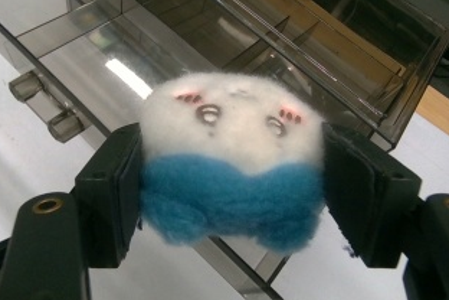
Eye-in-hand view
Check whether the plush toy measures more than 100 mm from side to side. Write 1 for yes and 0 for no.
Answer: 0
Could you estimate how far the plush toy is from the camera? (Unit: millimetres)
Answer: About 75 mm.
